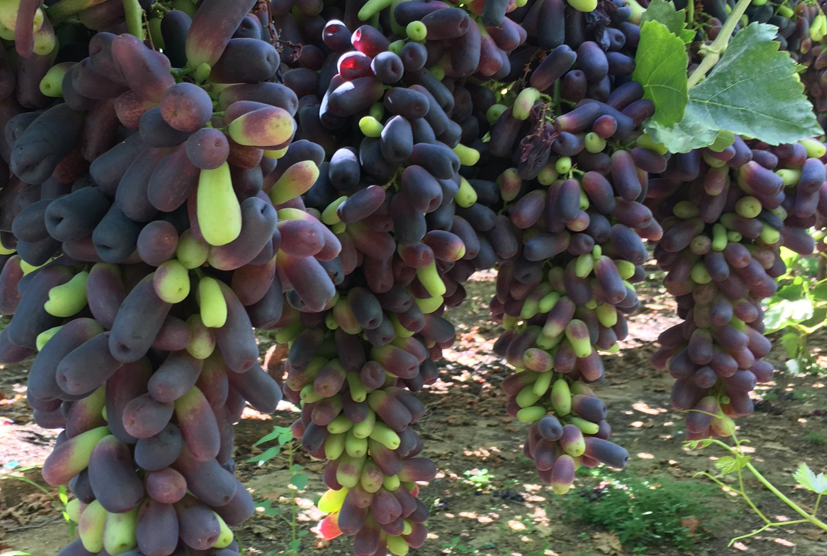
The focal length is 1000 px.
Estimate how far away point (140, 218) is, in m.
0.40
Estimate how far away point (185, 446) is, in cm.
41.6
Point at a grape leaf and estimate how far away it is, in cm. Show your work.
Position in the image: (744, 97)
Edge pixels: (653, 137), (794, 74)
Span in the image = sqrt((794 - 653)^2 + (137 - 74)^2) = 154 px
Real span ≈ 9.6 cm
Distance = focal length * real span / span in the image = 1000 * 9.6 / 154 = 62.3 cm
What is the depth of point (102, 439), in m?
0.41
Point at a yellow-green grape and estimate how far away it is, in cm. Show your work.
Position in the image: (217, 206)
Edge pixels: (214, 170), (221, 244)
Span in the image = sqrt((221 - 214)^2 + (244 - 170)^2) = 74 px
Real span ≈ 2.9 cm
Distance = focal length * real span / span in the image = 1000 * 2.9 / 74 = 39.2 cm
